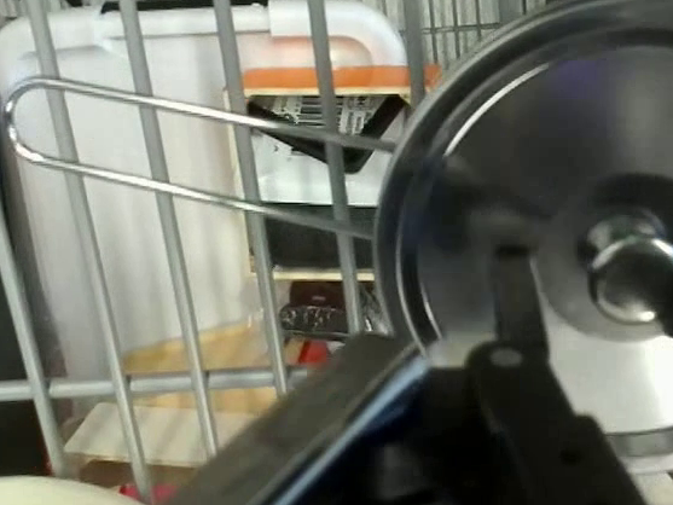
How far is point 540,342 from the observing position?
0.424ft

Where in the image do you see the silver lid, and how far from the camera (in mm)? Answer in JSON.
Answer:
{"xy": [630, 154], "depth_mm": 172}

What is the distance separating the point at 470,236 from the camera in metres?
0.185

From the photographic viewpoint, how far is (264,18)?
2.028 feet

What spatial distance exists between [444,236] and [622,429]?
0.201 feet

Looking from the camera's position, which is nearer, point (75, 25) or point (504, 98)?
point (504, 98)

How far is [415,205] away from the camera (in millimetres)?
184

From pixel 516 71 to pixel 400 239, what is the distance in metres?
0.043

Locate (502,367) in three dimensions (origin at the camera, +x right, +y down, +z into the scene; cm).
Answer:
(2.3, 1.6, 12.1)

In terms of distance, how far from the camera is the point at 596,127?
17.1cm

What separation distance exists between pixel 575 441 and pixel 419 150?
0.092 meters

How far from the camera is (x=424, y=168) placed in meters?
0.181

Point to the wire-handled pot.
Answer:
(207, 114)

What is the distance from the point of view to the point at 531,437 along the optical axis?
0.100 meters

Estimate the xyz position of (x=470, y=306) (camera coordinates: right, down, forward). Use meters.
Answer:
(0.029, 0.012, 0.191)

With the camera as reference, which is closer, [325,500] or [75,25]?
[325,500]

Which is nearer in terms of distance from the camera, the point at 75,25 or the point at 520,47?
the point at 520,47

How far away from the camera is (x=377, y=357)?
0.397ft
